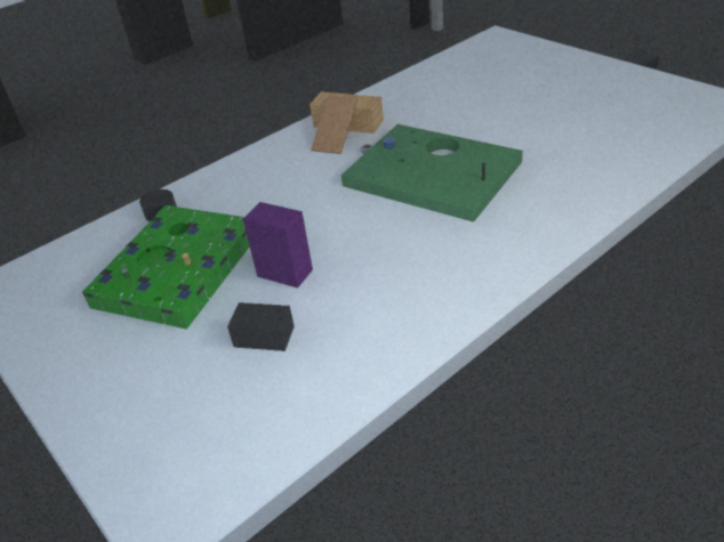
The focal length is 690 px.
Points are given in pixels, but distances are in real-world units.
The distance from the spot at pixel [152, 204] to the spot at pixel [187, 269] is 15.9 cm.
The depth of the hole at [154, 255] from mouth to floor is 0.5 cm.
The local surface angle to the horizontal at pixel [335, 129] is 30°.
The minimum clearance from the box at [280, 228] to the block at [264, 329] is 5.7 cm.
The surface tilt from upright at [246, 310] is 90°.
